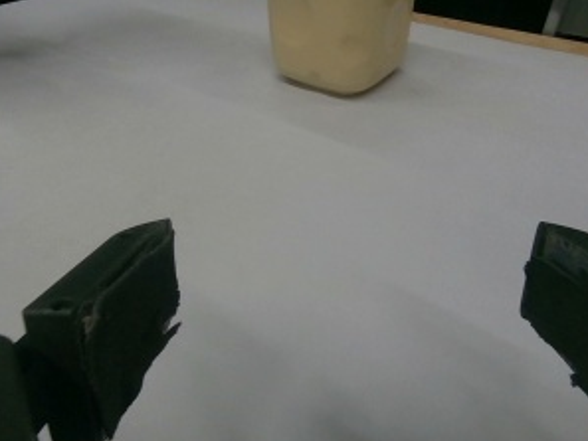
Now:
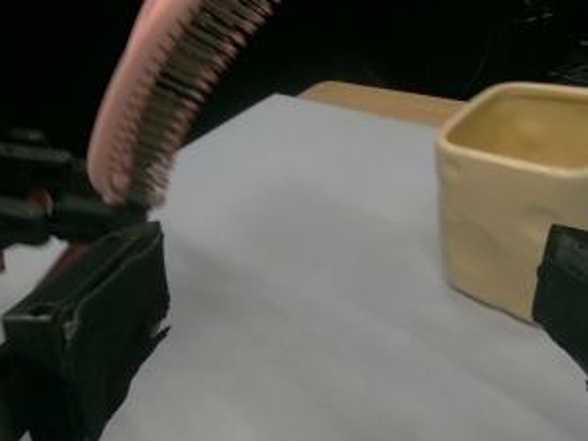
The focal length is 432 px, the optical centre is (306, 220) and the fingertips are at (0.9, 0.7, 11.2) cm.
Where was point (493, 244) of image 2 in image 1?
[307, 5]
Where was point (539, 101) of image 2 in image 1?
out of view
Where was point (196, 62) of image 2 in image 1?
out of view
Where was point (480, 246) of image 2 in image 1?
[298, 12]
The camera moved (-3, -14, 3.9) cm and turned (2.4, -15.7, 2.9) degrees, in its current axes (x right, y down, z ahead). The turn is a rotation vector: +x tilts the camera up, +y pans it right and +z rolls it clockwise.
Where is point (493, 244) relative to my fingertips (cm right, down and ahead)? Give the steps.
Match in image 1: (307, 5)
Lens distortion: small
Corrected for the turn = (307, 5) rotated by (-2.4, 15.7, -2.9) degrees = (416, 17)
Disparity in y = 17 − 244 = -227 px
Pixels from centre = 17 − 220 = -203 px
Depth = (focal length × move down − pixels from centre × move ahead) ÷ disparity = (432 × (-14) − (-203) × 3.9) ÷ (-227) = (-6048 − (-791.7)) ÷ (-227) = -5256.3 ÷ (-227) = 23.2 cm
Right of the camera = (x − centre x) × depth ÷ focal length = (493 − 306) × 23.2 ÷ 432 = 10.0 cm
Down from the camera = (y − centre y) × depth ÷ focal length = (244 − 220) × 23.2 ÷ 432 = 1.3 cm
From the fingertips = (right, down, depth) − fingertips = (10.0, 1.3, 23.2) − (0.9, 0.7, 11.2) = (9.1, 0.6, 12.0) cm
Is that point where the fingertips would close? no
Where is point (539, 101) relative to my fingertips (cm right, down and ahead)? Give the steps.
Match in image 1: out of view, so can't triangulate
Depth ≈ 24.8 cm
Right of the camera = (x − centre x) × depth ÷ focal length = (539 − 306) × 24.8 ÷ 432 = 13.4 cm
Down from the camera = (y − centre y) × depth ÷ focal length = (101 − 220) × 24.8 ÷ 432 = -6.8 cm
From the fingertips = (right, down, depth) − fingertips = (13.4, -6.8, 24.8) − (0.9, 0.7, 11.2) = (12.5, -7.5, 13.6) cm
Is that point where the fingertips would close? no
